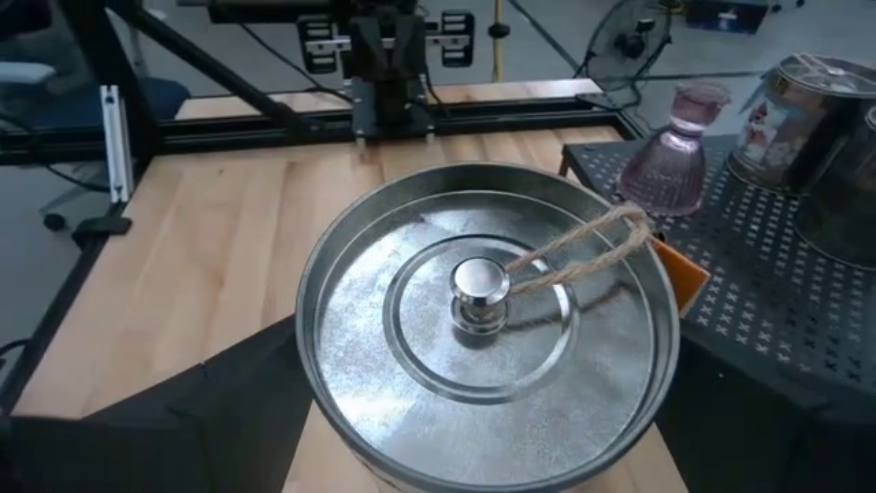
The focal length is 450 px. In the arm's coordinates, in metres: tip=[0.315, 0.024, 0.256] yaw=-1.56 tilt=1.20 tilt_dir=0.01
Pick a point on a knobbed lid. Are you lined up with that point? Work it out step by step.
Knobbed lid: pixel (490, 388)
Going straight down, the gripper lands at: (476, 325)
Error right in the picture ≈ 0.001 m
Error up in the picture ≈ -0.022 m
Picture right, in the arm's axes = (cos(yaw), sin(yaw)) = (cos(-1.56), sin(-1.56)) = (0.011, -1.000)
Picture up, in the arm's axes = (-sin(yaw), cos(yaw)) = (1.000, 0.011)
Move = error right × picture right + error up × picture up = 0.001 × (0.011, -1.000) + (-0.022) × (1.000, 0.011) = (-0.022, -0.001) m
Goal = tip + move = (0.315, 0.024) + (-0.022, -0.001) = (0.293, 0.023) m
Length of the move = √((-0.022)² + (-0.001)²) = 0.022 m
Lined up (within 0.02 m)? 0.022 ≥ 0.02, so no
